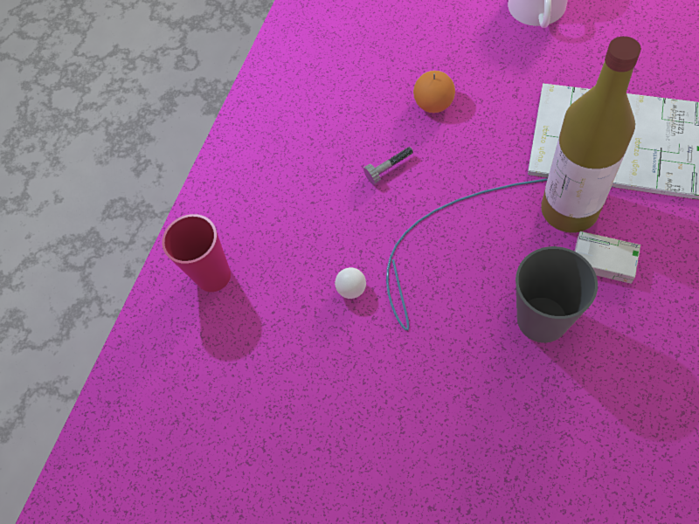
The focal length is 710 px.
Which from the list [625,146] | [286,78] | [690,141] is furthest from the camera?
[286,78]

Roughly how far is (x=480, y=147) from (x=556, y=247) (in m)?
0.257

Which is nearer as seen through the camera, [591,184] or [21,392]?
[591,184]

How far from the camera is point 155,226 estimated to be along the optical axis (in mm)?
1751

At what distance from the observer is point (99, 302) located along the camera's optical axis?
167.2 centimetres

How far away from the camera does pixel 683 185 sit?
93.3 centimetres

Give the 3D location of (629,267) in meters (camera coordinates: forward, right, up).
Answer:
(0.879, 0.348, -0.007)

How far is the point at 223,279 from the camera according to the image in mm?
930

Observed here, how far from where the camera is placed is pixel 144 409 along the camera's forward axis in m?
0.884

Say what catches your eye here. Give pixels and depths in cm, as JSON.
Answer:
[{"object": "cup", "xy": [553, 292], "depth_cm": 87.3}, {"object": "box", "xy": [609, 256], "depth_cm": 88.8}, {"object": "bolt", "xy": [384, 166], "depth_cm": 98.4}]

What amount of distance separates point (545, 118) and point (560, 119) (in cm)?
2.0

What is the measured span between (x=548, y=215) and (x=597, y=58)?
0.959 feet

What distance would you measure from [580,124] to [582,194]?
112 mm

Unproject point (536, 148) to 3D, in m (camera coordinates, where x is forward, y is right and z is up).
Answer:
(0.983, 0.261, 0.159)

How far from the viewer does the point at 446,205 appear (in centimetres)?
96.5

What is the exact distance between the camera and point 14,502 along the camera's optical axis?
148.2 cm

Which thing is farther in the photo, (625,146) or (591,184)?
(591,184)

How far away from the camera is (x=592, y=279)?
2.568 ft
